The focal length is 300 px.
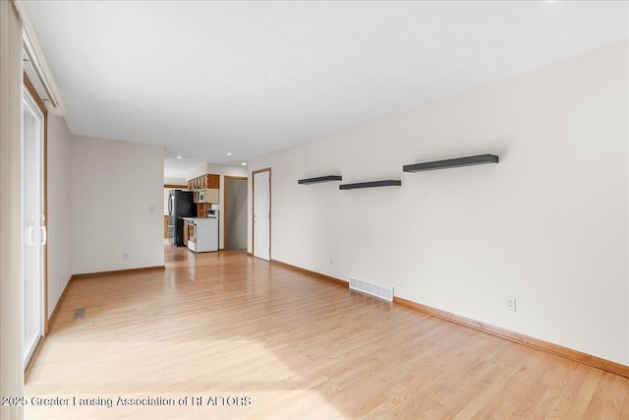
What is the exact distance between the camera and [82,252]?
5.18 metres

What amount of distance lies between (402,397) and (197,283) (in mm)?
3837

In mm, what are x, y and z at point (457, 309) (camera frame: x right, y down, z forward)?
(1569, 1089, 3312)

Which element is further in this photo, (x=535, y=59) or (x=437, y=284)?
(x=437, y=284)

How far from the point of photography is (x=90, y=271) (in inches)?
207

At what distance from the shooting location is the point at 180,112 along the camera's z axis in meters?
3.91

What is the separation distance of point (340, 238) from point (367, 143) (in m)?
1.56

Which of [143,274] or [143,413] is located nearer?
[143,413]

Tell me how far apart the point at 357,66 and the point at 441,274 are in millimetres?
2411

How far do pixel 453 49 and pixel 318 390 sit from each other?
9.06 feet

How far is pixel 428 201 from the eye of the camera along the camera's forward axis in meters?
3.58

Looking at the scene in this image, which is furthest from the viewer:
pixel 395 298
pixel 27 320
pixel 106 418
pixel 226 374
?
pixel 395 298

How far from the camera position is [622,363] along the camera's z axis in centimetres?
228

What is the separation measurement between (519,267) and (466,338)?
0.85 m

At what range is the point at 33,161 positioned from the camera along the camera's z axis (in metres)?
2.96

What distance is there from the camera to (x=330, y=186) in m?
5.14

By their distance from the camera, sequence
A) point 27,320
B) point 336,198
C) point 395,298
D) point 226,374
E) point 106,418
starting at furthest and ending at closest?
point 336,198 → point 395,298 → point 27,320 → point 226,374 → point 106,418

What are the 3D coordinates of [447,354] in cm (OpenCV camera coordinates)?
(114, 124, 259)

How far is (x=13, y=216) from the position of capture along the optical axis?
1507 mm

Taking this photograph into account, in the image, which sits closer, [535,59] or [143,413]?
[143,413]

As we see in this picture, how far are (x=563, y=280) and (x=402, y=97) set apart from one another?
2354 millimetres

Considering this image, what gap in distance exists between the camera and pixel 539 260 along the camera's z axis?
2.72m

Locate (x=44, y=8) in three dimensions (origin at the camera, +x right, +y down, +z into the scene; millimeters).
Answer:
(-1692, -1264, 1894)
